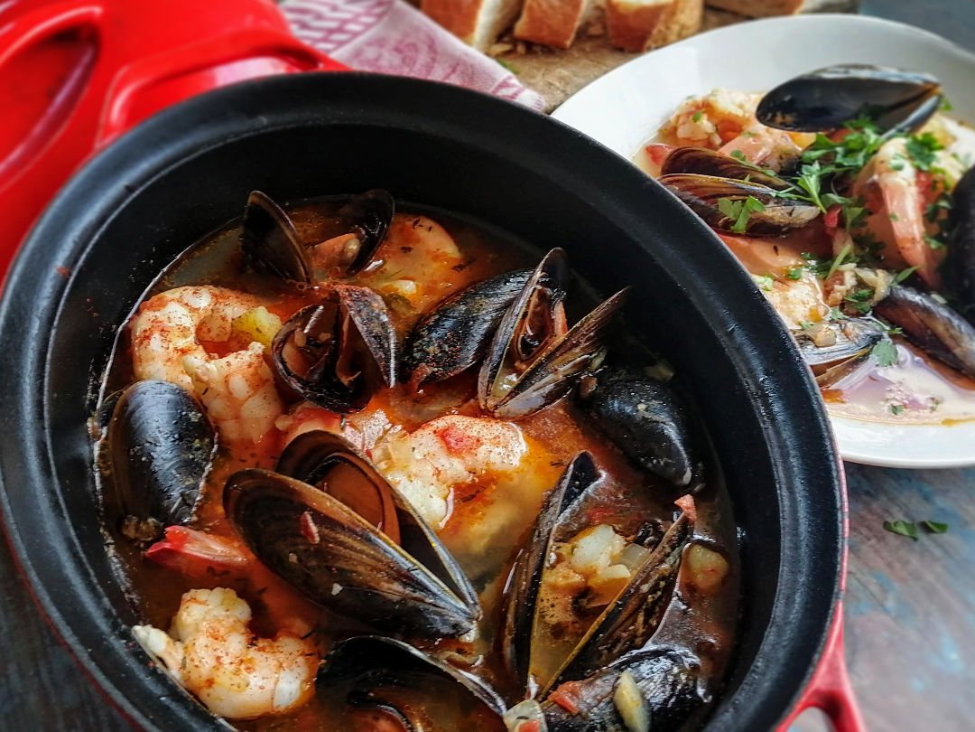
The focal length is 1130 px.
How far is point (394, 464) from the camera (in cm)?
30.9
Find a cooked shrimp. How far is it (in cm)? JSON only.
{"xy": [232, 658], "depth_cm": 27.8}
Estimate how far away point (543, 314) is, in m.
0.348
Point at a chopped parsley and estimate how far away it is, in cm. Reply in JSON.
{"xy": [913, 528], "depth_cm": 37.1}
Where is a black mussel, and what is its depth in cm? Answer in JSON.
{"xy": [352, 550], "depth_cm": 28.3}
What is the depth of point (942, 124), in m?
0.472
